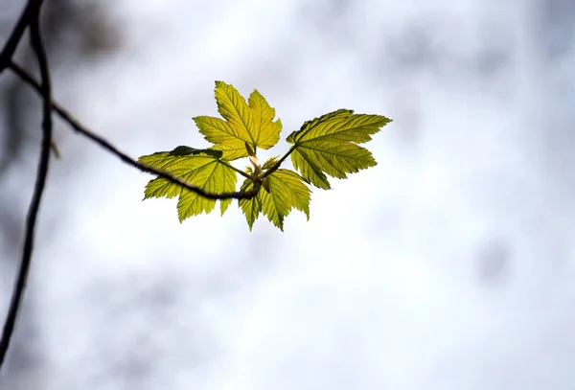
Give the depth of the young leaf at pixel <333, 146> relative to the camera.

0.381 meters.

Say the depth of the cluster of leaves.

0.390 meters.

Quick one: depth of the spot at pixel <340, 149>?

0.383 meters.

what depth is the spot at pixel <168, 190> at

0.375 meters.

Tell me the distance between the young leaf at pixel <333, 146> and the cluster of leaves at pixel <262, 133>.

0.040 meters.

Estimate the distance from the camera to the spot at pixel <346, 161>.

0.383 meters.

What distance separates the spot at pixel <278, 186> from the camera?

0.386 meters.

